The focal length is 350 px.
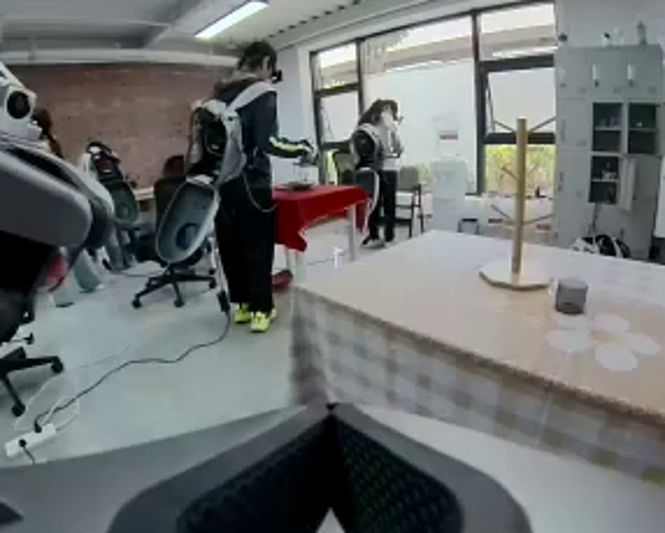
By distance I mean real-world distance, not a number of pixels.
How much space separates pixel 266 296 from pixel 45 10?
151.74 inches

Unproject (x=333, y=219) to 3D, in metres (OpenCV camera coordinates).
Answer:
(0.007, -0.309, 2.324)

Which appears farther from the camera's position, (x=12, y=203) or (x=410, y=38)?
(x=410, y=38)

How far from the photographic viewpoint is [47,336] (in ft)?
6.848

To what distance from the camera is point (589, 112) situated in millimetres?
2376

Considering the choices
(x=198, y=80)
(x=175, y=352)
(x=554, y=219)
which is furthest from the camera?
(x=198, y=80)

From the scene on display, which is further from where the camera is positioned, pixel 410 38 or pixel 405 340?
pixel 410 38

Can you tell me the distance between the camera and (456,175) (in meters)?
3.583

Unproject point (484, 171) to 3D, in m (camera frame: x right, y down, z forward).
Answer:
(1.775, -1.097, 3.801)

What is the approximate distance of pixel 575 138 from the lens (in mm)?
2523

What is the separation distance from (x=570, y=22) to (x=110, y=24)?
5.040m

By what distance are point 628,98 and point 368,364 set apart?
3124 mm

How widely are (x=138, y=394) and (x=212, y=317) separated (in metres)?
0.818

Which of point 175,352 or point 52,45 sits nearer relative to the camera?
point 175,352

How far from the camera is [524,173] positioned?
64.6cm

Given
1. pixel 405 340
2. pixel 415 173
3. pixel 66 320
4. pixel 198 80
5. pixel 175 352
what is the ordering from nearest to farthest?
pixel 405 340 → pixel 175 352 → pixel 66 320 → pixel 415 173 → pixel 198 80

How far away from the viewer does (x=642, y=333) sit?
446 millimetres

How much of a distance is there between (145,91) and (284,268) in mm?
3343

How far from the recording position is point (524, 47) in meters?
3.024

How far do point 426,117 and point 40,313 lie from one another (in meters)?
4.507

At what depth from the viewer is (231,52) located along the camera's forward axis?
15.367ft

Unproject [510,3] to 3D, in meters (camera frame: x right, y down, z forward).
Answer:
(1.899, -2.779, 2.923)

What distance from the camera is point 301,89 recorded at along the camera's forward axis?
481.9 cm
